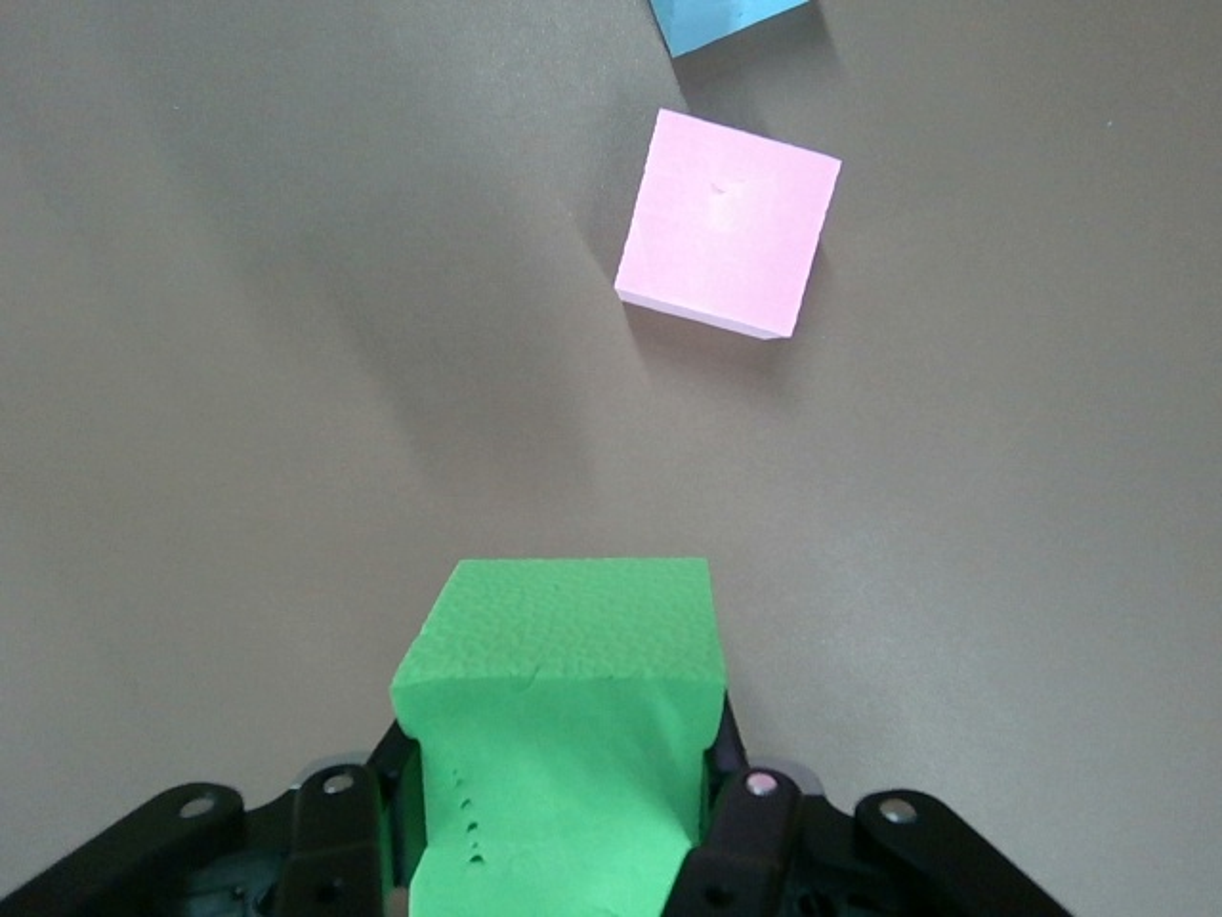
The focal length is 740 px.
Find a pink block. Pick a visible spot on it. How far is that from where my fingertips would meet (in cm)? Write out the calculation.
Where the fingertips would meet: at (570, 746), depth ≈ 16.4 cm
Pink block: at (732, 201), depth ≈ 24.5 cm
Forward = object depth − fingertip depth = 24.5 − 16.4 = 8.1 cm
Right of the fingertips ≈ 4.8 cm
Down from the fingertips ≈ -15.0 cm
Distance = √(forward² + right² + down²) = √(8.1² + 4.8² + (-15.0)²) = 17.7 cm
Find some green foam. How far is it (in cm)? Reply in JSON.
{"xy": [558, 688], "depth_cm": 12.2}
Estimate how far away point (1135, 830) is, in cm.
33.2
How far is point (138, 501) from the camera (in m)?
0.334
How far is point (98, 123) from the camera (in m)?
0.310
